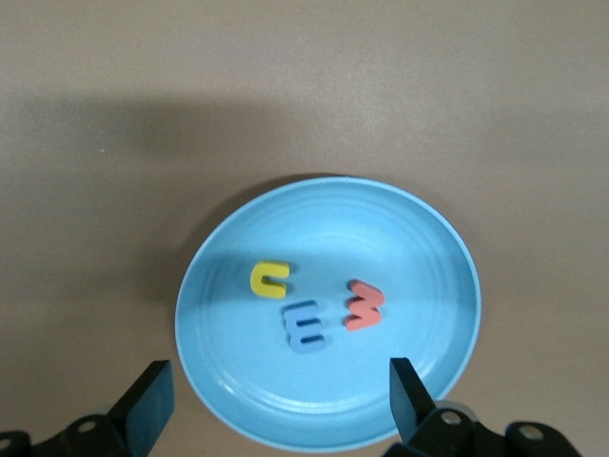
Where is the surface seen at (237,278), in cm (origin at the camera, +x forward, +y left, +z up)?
(23.9, 4.5, -3.1)

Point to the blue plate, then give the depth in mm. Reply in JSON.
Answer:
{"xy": [428, 257], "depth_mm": 245}

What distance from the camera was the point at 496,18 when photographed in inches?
8.54

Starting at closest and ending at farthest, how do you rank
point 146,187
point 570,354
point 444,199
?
point 146,187 → point 444,199 → point 570,354

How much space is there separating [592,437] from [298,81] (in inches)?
14.98

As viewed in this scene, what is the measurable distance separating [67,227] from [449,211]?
0.247 m

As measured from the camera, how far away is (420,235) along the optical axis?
239 millimetres

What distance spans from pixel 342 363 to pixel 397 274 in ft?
0.251

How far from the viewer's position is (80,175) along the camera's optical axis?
22.0 cm

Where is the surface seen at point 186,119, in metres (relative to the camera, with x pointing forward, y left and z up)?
(0.217, 0.071, 0.065)

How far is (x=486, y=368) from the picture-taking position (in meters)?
0.287

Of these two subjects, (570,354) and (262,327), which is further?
(570,354)

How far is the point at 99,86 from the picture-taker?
0.208m

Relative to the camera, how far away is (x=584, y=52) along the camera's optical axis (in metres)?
0.227

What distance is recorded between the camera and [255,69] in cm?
21.3

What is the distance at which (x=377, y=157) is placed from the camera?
234 millimetres

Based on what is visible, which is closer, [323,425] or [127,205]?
[127,205]

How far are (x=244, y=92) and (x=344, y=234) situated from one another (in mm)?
107
